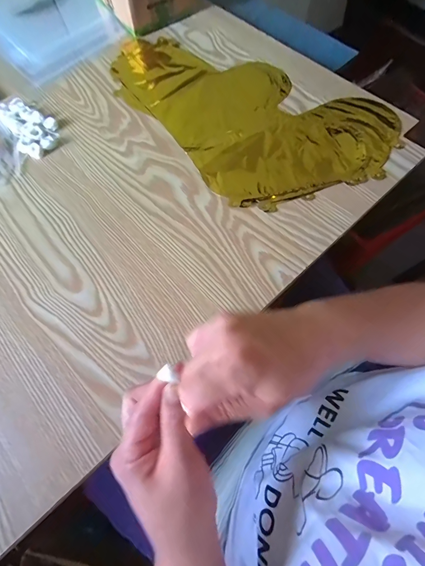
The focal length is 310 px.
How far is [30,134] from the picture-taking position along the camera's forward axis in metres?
0.454

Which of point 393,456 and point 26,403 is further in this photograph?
point 26,403

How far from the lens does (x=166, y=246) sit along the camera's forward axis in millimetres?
379

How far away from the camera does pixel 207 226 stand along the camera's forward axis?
1.272 feet

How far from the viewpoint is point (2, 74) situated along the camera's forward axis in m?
0.525

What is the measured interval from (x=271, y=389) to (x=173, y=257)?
21.6cm

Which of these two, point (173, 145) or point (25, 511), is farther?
point (173, 145)

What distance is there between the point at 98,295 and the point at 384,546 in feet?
1.068

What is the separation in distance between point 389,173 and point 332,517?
39.4 centimetres

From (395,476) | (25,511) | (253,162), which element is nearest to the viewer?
(395,476)

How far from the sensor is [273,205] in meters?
0.394

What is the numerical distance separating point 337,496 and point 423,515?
0.184 ft

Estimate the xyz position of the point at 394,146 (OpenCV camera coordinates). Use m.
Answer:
(0.251, -0.189, 0.425)

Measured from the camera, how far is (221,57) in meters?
0.519

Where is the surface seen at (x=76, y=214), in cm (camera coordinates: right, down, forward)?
(-17.8, -9.0, 40.5)

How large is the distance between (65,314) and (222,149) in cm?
29.7

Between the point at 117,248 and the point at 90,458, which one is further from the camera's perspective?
the point at 117,248

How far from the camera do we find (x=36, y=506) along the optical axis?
27.6 centimetres

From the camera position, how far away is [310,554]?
20.6 cm

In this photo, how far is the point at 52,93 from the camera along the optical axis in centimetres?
50.5

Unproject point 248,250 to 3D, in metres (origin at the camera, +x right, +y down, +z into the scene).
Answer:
(0.044, -0.039, 0.371)

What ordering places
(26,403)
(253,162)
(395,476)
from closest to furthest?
1. (395,476)
2. (26,403)
3. (253,162)

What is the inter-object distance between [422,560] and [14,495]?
32.1 centimetres
